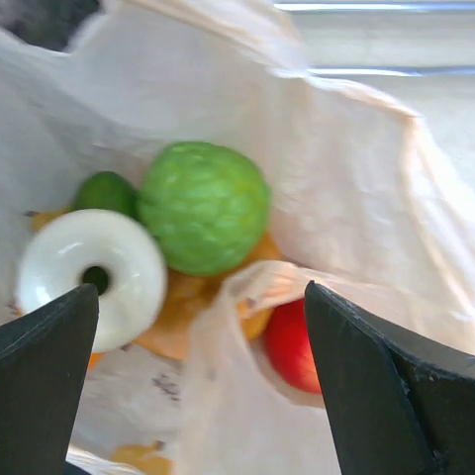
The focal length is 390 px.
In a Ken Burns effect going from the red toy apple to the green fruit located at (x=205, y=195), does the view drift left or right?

Left.

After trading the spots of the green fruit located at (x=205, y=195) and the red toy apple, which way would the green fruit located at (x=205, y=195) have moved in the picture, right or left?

Right.

